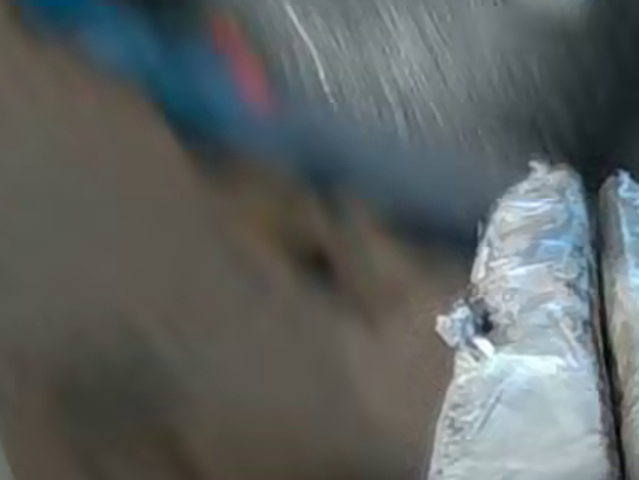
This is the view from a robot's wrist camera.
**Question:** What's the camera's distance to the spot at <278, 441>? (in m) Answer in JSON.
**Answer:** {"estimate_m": 0.688}

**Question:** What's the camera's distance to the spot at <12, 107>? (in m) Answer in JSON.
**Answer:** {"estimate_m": 0.723}

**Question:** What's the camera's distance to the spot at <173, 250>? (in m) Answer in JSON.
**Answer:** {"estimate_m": 0.685}

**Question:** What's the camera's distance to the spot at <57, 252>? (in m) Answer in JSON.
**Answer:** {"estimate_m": 0.744}

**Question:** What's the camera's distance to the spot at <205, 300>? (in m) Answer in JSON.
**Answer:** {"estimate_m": 0.683}

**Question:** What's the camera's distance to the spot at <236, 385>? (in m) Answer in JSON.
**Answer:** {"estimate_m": 0.692}

